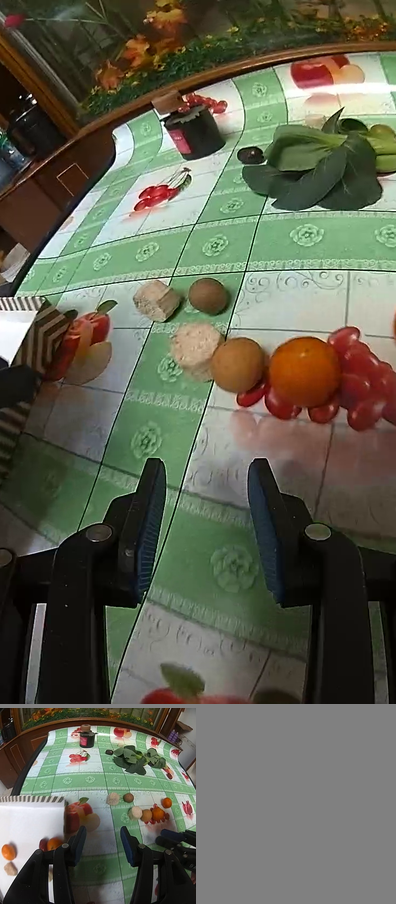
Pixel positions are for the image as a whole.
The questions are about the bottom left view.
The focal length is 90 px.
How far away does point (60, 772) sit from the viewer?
0.764ft

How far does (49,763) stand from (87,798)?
18.1 cm

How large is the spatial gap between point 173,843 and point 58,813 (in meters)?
0.225

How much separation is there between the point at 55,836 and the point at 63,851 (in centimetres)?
10.2

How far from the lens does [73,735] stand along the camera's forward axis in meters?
0.324

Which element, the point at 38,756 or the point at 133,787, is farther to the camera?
the point at 38,756

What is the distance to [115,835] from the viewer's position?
175 mm

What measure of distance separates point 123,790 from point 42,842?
212 millimetres

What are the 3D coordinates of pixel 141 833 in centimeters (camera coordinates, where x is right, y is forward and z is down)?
(9.5, 18.1, 6.1)

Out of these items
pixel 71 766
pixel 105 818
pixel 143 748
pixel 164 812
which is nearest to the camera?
pixel 105 818

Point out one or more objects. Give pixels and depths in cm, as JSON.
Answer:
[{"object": "dark jar", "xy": [86, 738], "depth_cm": 26.4}]

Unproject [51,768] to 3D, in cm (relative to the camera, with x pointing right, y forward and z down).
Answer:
(-13.9, 23.8, -11.0)

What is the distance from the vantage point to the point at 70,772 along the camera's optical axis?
0.773ft

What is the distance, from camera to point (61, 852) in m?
0.069

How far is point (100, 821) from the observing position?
185 millimetres

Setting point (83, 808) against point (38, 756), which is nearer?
point (83, 808)

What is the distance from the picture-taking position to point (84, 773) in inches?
9.35

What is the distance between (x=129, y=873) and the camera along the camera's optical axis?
14.0cm
